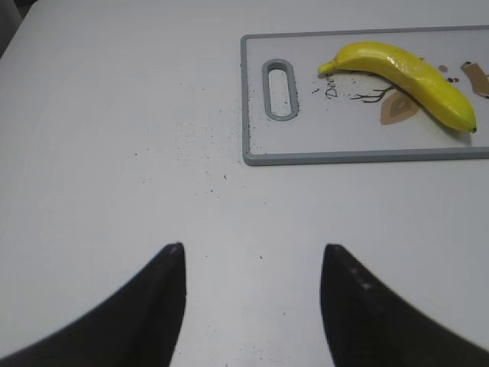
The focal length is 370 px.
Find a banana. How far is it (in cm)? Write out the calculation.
Pixel: (386, 60)
Endpoints: (339, 52), (471, 107)
Size in pixels = √((471 - 339)² + (107 - 52)²) = 143 px
Actual size ≈ 16.2 cm
Distance from the camera = focal length × actual size / size in pixels = 370 × 16.2 / 143 = 41.9 cm
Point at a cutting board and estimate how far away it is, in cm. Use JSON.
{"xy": [345, 116], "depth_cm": 43.9}
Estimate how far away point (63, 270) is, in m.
0.35
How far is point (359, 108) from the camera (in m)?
0.45
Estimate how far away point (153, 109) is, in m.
0.47
